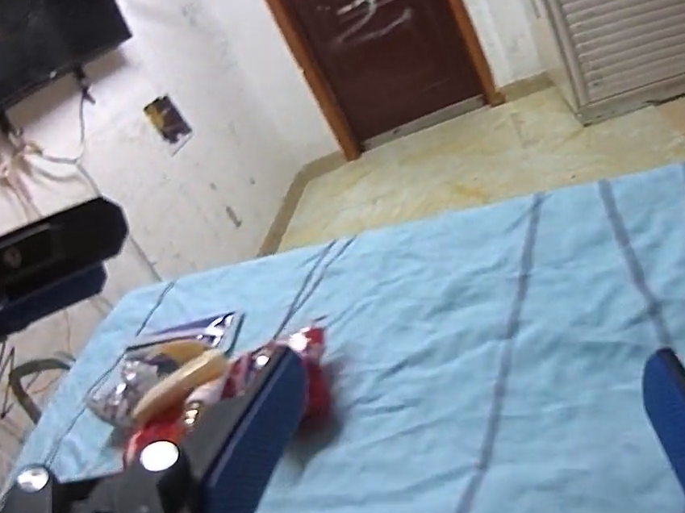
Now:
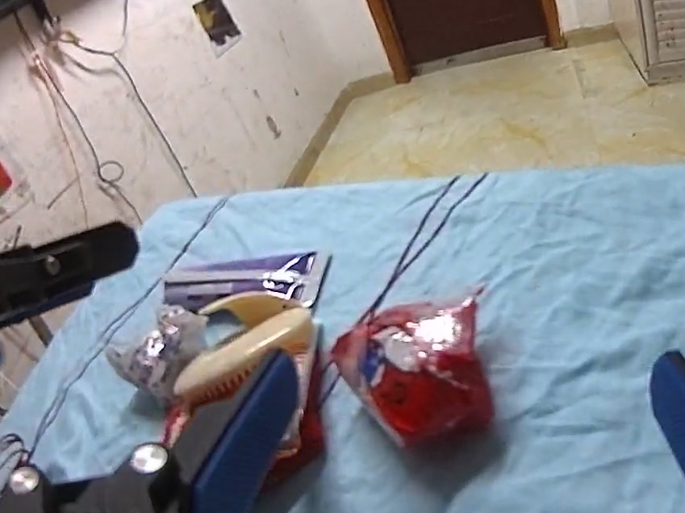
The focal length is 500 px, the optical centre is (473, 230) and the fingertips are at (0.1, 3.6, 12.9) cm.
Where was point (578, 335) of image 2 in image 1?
[399, 344]
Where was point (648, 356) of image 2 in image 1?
[445, 353]
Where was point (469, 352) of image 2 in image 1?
[318, 365]
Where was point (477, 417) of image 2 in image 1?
[318, 407]
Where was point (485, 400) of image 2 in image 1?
[328, 395]
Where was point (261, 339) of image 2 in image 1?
[186, 371]
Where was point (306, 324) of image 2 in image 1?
[216, 360]
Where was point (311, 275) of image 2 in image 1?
[229, 328]
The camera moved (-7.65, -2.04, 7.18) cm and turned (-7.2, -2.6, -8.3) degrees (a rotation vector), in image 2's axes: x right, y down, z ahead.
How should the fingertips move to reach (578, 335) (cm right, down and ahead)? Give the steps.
Match in image 1: (399, 344)
Lens distortion: small
Without the rotation = (399, 344) rotated by (7.2, 2.6, 8.3) degrees = (412, 269)
Shift in x = 412 - 578 = -166 px
Pixels from centre = 412 - 473 = -61 px
Depth = (focal length * move right - pixels from centre * move ahead) / shift = (500 * (-7.65) - (-61) * 7.18) / (-166) = (-3825 - (-437.98)) / (-166) = -3387.02 / (-166) = 20.4 cm
Right of the camera: about 4.4 cm
Down from the camera: about 4.4 cm
Offset = (right, down, depth) - fingertips = (4.4, 4.4, 20.4) - (0.1, 3.6, 12.9) = (4.3, 0.8, 7.5) cm
Would closing now pinch that exact spot? no
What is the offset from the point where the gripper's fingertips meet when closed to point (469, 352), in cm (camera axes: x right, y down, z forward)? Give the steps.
Match in image 1: (318, 365)
Lens distortion: too large to triangulate
Depth: about 17.2 cm
Right of the camera = (x - centre x) * depth / focal length = (469 - 473) * 17.2 / 500 = -0.1 cm
Down from the camera = (y - centre y) * depth / focal length = (352 - 230) * 17.2 / 500 = 4.2 cm
Offset = (right, down, depth) - fingertips = (-0.1, 4.2, 17.2) - (0.1, 3.6, 12.9) = (-0.2, 0.6, 4.3) cm
Would closing now pinch that exact spot? no
